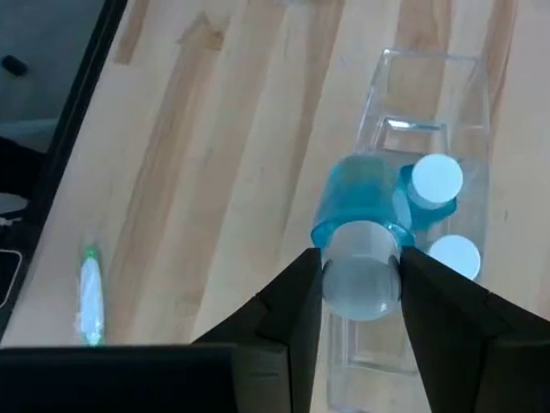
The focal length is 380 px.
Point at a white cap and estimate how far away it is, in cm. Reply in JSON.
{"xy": [454, 250], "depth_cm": 16.2}
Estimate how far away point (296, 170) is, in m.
0.274
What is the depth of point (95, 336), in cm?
25.7
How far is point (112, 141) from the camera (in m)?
0.294
